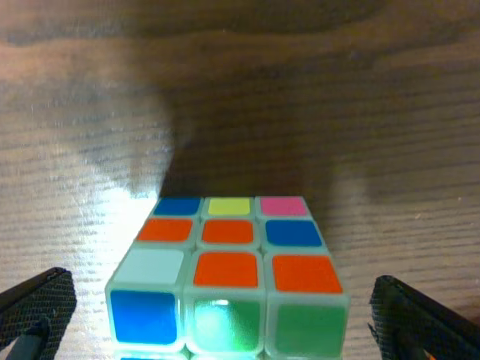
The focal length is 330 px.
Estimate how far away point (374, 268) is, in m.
0.133
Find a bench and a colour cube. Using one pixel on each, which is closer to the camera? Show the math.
Bench: at (53, 100), depth ~ 11.7 cm
Colour cube: at (228, 275), depth ~ 7.9 cm
Depths: 7.9 < 11.7
Closer to the camera: colour cube
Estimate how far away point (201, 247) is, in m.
0.091
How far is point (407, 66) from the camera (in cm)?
10.8
